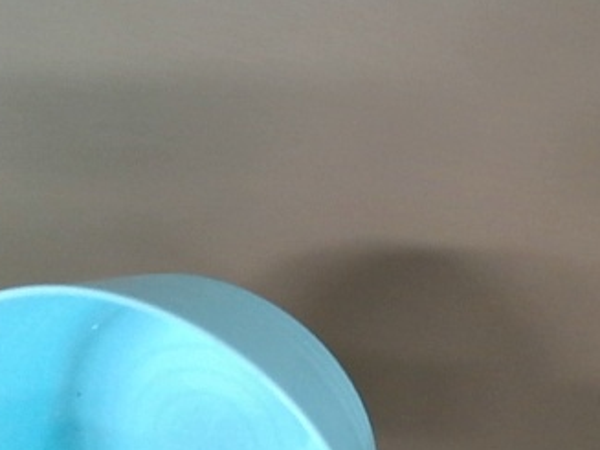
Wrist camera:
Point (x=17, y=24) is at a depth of 253 millimeters.
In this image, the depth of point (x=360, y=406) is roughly 164 millimeters.
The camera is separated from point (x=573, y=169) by 199 millimeters.
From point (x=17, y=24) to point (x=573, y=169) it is 184 millimeters.
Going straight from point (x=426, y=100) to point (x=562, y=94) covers 39 millimeters.
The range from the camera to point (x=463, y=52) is 202 millimeters.
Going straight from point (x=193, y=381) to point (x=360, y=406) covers 50 millimeters.
